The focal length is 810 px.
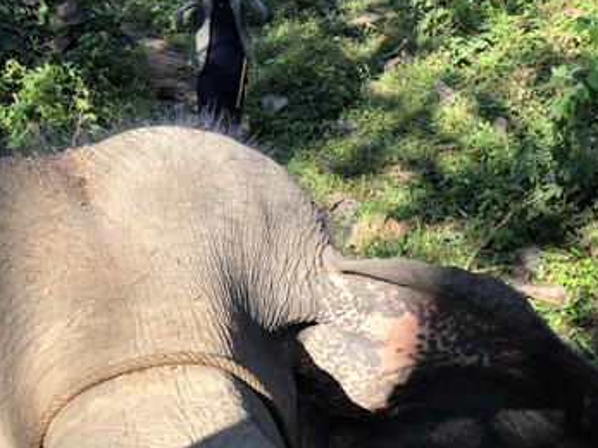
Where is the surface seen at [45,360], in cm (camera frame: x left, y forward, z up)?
(51, 161, -28)

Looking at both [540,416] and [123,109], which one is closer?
[540,416]

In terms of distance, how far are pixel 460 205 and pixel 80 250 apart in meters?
3.06

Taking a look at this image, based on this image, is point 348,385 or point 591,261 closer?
point 348,385

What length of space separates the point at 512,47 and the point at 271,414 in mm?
4519

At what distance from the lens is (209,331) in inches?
65.8

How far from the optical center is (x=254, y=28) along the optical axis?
738 cm

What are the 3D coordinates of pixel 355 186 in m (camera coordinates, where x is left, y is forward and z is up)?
(-0.34, 4.86, 0.22)

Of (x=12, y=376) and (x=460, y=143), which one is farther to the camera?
(x=460, y=143)

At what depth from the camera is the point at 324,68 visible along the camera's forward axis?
6.28 m

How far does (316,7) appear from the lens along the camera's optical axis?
7601 millimetres

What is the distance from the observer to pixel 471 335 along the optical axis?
72.9 inches

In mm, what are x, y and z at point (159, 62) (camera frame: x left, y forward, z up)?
(1240, 7157, 1430)

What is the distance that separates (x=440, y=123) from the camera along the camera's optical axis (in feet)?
17.1

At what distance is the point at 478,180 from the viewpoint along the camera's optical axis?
4.49m

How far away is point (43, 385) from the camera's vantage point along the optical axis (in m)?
1.59

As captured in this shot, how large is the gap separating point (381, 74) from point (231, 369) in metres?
4.79

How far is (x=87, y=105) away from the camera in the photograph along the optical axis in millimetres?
5527

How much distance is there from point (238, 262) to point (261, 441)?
1.81 ft

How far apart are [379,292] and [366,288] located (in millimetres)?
41

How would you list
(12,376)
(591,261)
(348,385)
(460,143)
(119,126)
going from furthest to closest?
(460,143)
(591,261)
(119,126)
(348,385)
(12,376)

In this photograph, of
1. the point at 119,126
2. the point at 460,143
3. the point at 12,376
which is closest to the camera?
the point at 12,376

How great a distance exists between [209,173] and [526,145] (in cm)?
268
